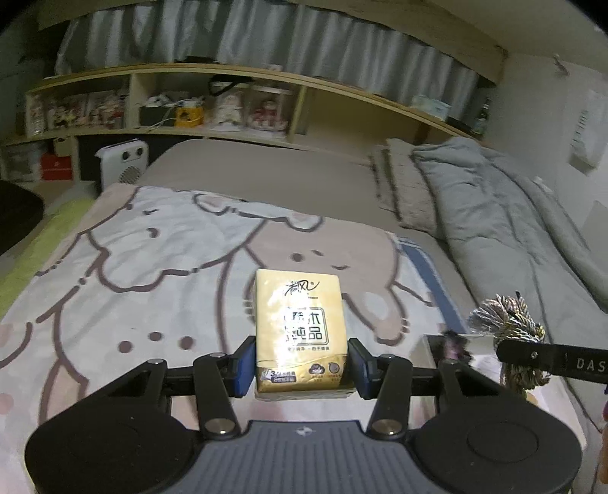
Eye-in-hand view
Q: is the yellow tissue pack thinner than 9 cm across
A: Yes
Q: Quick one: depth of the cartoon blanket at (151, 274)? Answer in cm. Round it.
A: Approximately 40 cm
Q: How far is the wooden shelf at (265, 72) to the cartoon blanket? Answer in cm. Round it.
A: Approximately 88 cm
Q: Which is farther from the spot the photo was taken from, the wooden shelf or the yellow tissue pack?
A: The wooden shelf
